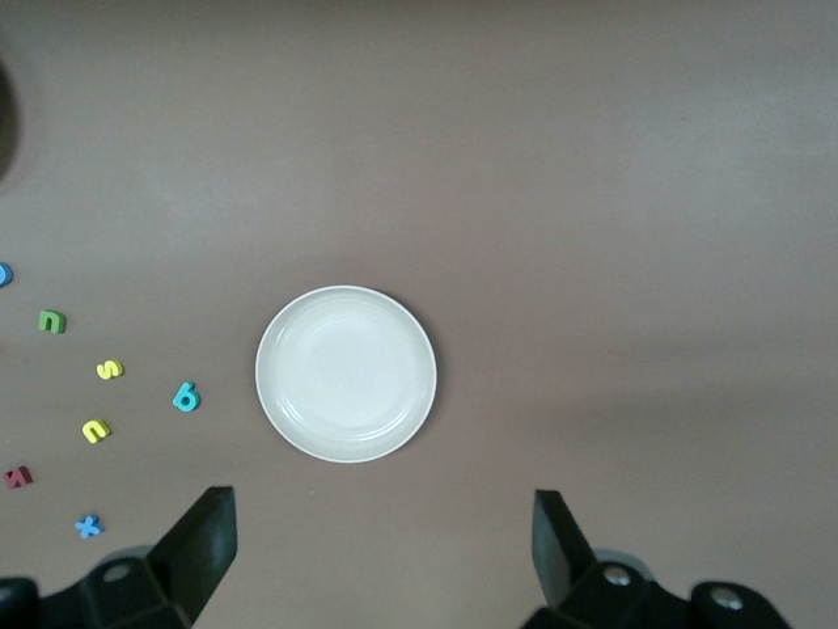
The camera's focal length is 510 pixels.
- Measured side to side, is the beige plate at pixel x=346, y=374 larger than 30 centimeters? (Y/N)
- N.
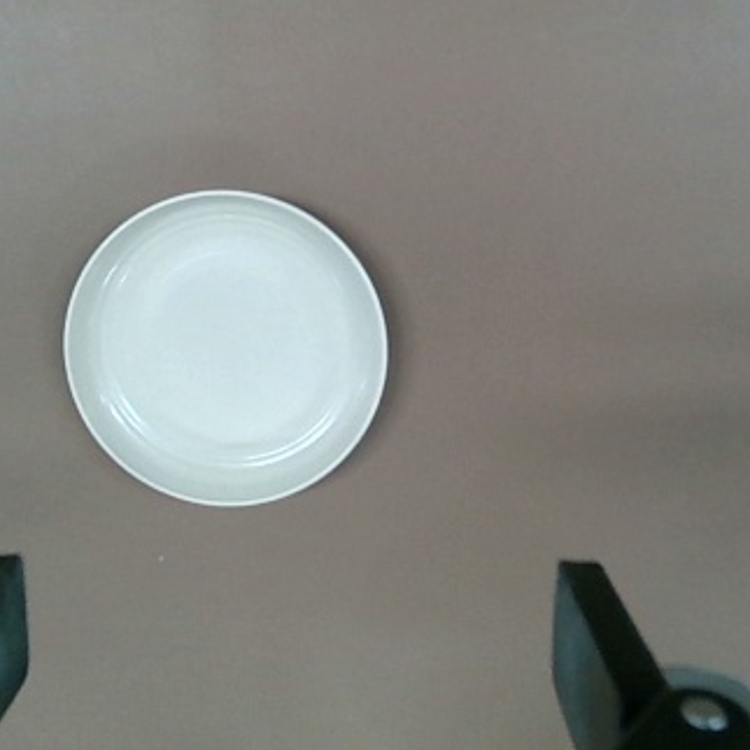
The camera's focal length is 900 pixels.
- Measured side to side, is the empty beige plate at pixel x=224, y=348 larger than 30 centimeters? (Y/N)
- N.
